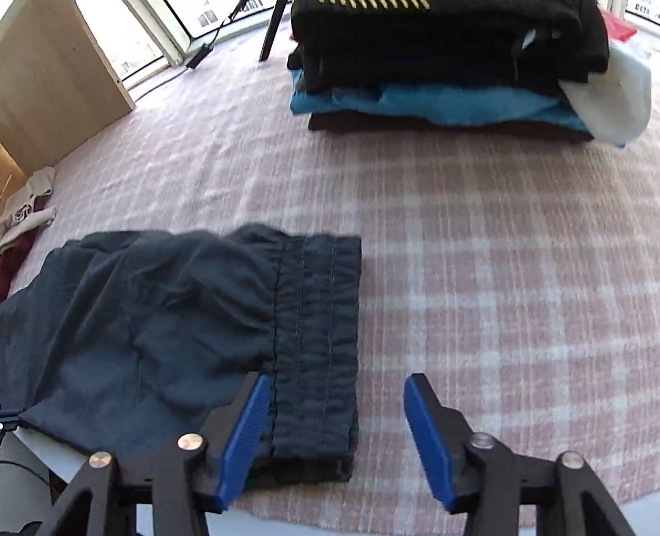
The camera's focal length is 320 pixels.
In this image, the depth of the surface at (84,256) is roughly 31.3 centimeters.
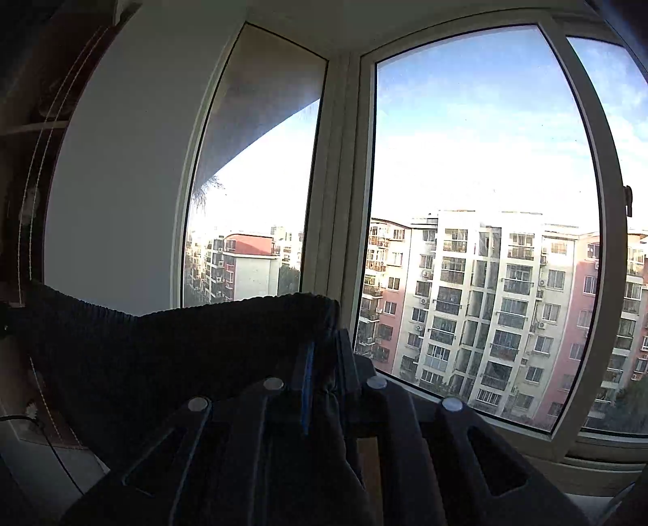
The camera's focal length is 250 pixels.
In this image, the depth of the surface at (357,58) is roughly 64.2 centimeters.
